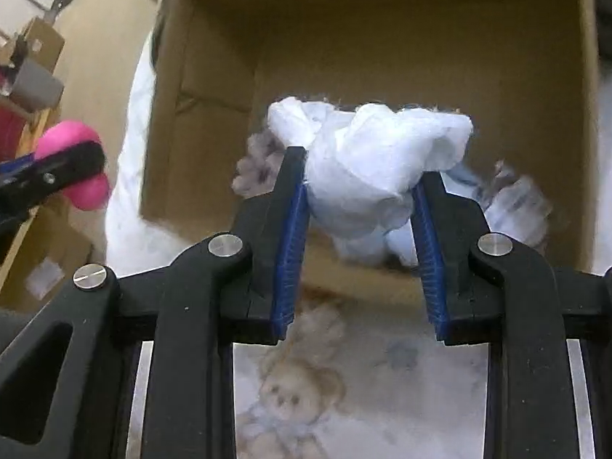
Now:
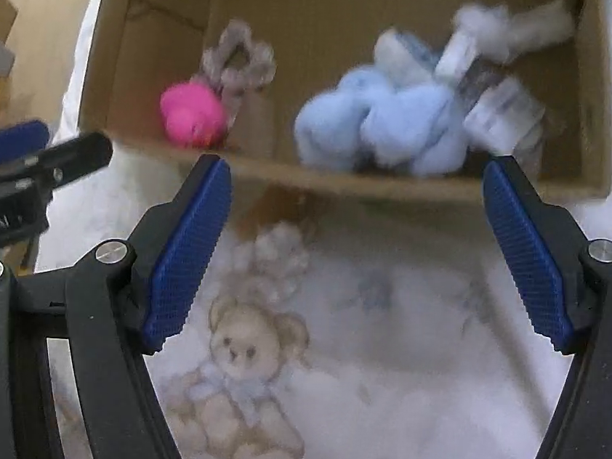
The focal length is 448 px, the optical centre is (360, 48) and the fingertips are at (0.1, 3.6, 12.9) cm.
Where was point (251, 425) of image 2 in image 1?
[294, 458]
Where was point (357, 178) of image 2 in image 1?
[383, 275]
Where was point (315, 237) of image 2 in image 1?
[351, 313]
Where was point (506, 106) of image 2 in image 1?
[518, 205]
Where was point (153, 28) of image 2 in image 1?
[201, 118]
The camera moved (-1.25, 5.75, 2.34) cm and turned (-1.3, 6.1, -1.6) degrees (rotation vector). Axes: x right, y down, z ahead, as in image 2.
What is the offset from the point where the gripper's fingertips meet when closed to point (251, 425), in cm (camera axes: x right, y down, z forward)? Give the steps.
Same point in image 1: (294, 458)
Lens distortion: too large to triangulate
Depth ≈ 18.6 cm
Right of the camera ≈ -6.4 cm
Down from the camera ≈ 22.0 cm
Offset = (right, down, depth) − fingertips = (-6.4, 22.0, 18.6) − (0.1, 3.6, 12.9) = (-6.5, 18.4, 5.7) cm
Between the fingers? no
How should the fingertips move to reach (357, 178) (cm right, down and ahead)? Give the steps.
Same point in image 1: (383, 275)
Lens distortion: too large to triangulate
Depth ≈ 17.9 cm
Right of the camera = (x − centre x) × depth / focal length = (357 − 360) × 17.9 / 448 = -0.1 cm
Down from the camera = (y − centre y) × depth / focal length = (178 − 48) × 17.9 / 448 = 5.2 cm
Offset = (right, down, depth) − fingertips = (-0.1, 5.2, 17.9) − (0.1, 3.6, 12.9) = (-0.2, 1.6, 5.0) cm
Between the fingers? no
